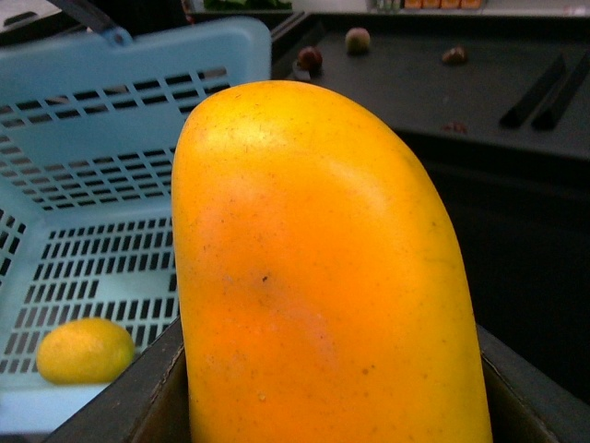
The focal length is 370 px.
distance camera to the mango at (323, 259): 6.2 centimetres
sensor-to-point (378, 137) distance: 7.1 centimetres
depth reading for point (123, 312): 38.2 centimetres
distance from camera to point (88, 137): 36.7 centimetres
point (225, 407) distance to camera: 6.3 centimetres
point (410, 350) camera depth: 6.0 centimetres
